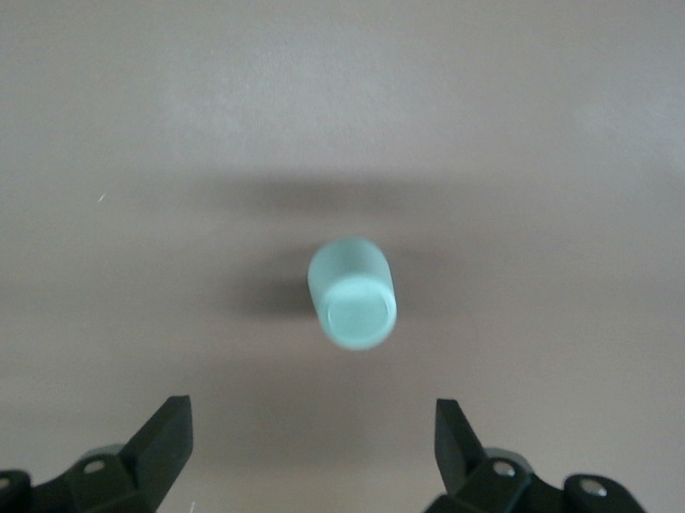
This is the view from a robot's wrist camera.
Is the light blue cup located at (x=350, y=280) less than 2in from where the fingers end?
nope
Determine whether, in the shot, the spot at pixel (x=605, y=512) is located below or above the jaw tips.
below
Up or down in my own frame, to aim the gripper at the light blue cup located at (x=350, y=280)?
up
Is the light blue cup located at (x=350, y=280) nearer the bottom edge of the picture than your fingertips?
nope
